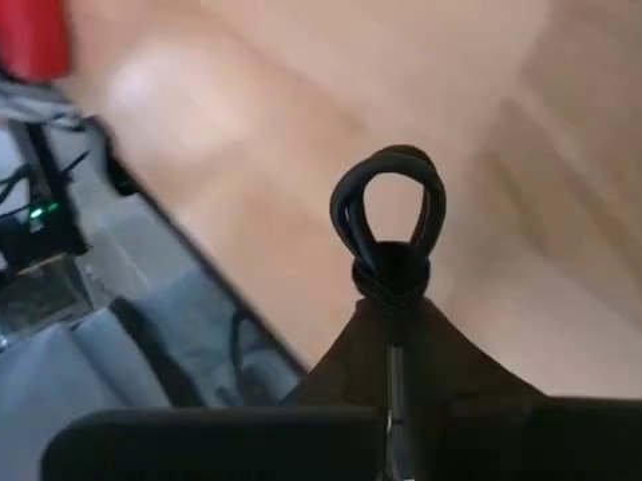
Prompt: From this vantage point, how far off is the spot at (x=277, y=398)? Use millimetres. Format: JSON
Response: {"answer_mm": 226}

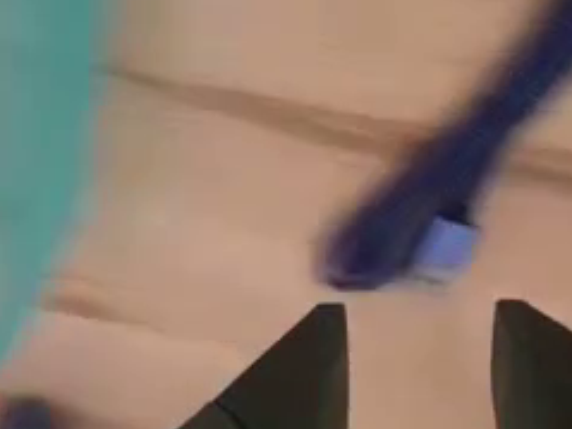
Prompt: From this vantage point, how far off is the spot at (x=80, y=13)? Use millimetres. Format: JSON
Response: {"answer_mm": 232}

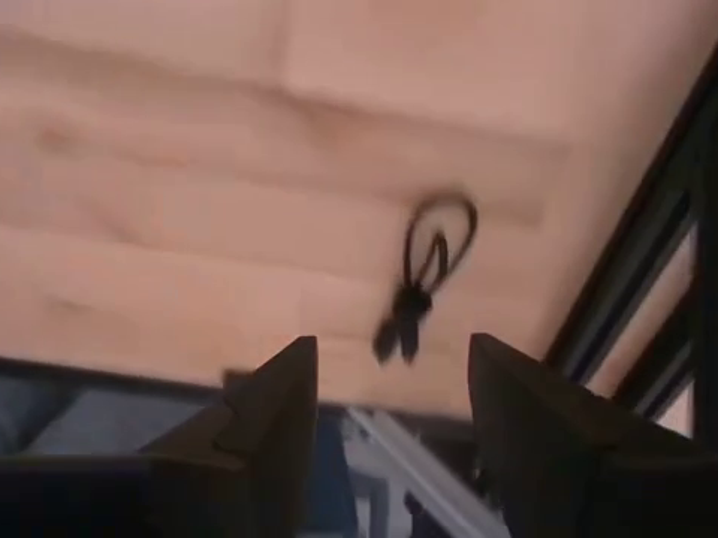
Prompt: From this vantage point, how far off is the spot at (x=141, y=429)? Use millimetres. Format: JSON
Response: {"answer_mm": 336}

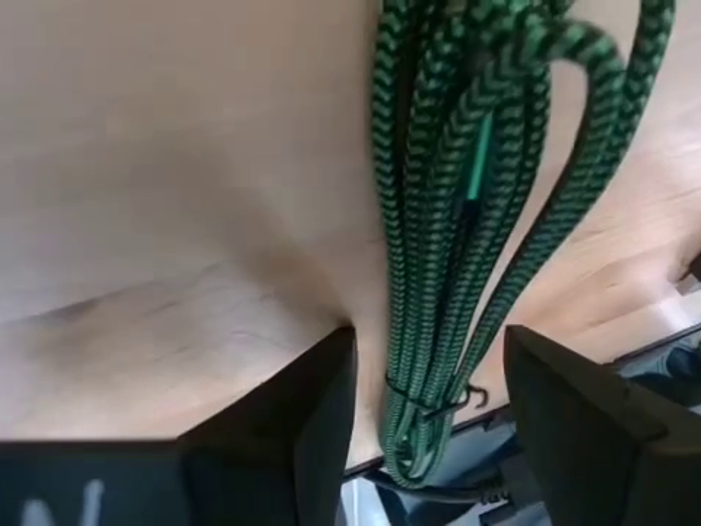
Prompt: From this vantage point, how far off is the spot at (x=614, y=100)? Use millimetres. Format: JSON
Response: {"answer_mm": 61}

